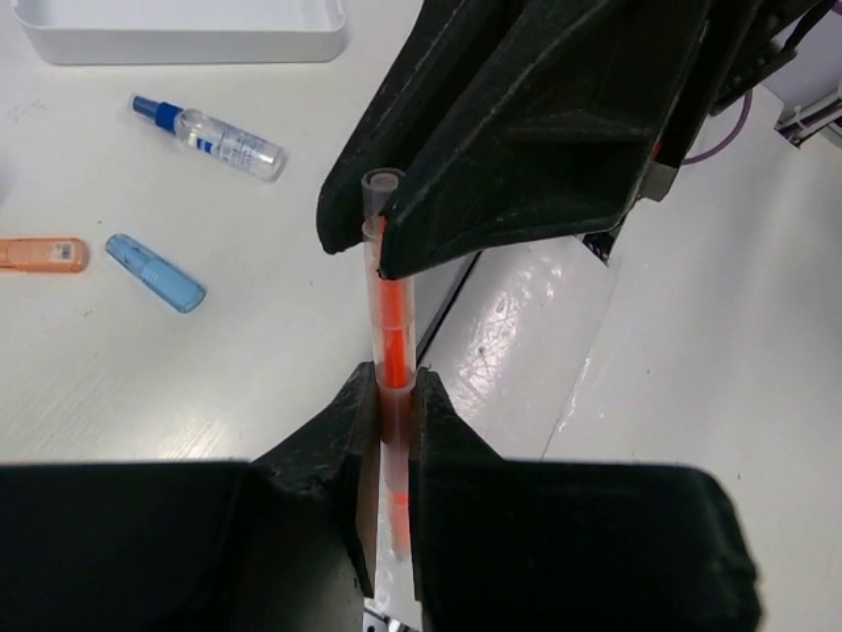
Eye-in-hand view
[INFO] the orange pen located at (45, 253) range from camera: 39 cm
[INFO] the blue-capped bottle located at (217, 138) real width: 3 cm
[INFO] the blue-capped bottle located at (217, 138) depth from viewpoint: 44 cm
